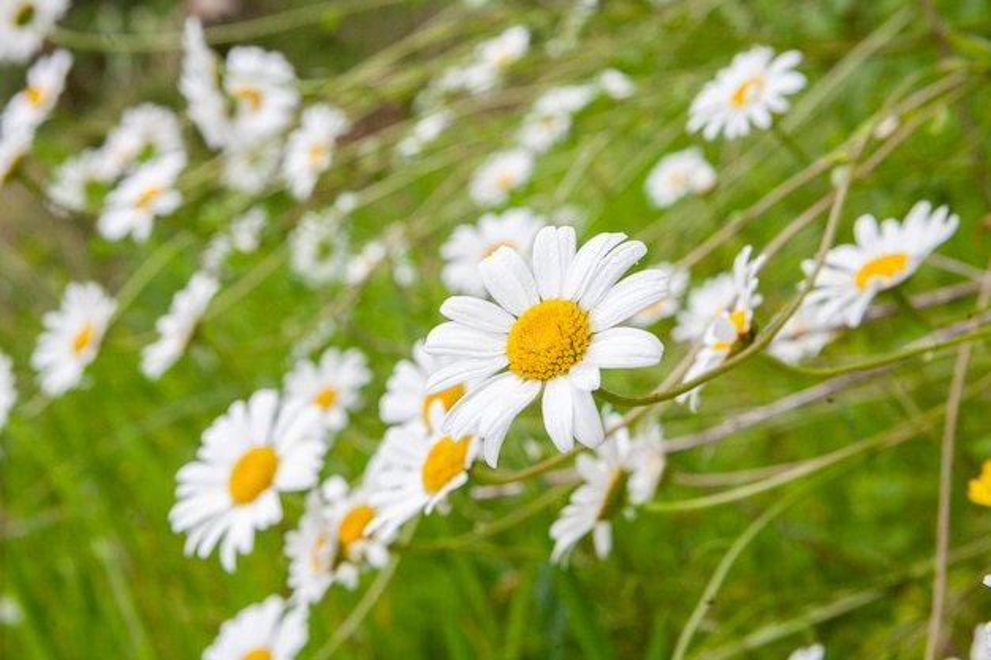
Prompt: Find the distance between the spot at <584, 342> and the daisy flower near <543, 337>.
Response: Around 0.007 metres.

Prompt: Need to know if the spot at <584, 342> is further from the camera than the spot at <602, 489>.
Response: No.

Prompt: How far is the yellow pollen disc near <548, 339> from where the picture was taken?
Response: Roughly 0.296 metres from the viewpoint.

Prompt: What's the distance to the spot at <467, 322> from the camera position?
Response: About 0.303 metres.

